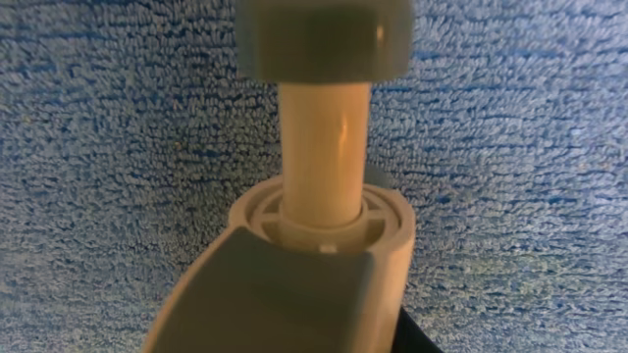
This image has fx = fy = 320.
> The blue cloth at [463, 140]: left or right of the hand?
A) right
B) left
A)
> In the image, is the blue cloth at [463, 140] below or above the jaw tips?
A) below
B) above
B)
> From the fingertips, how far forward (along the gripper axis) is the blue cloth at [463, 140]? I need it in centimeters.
1.4 centimeters
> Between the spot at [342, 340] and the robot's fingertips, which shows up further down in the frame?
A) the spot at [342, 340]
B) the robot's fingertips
A)
